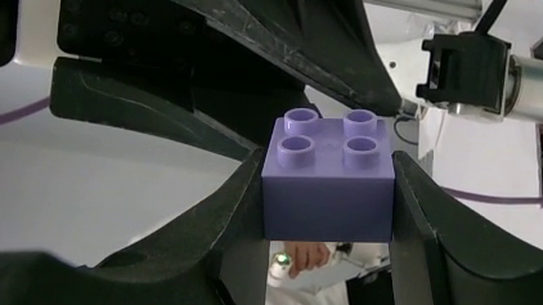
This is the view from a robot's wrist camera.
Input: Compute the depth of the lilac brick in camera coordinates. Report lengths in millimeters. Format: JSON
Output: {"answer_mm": 120}
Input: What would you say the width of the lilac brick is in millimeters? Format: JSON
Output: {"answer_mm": 31}
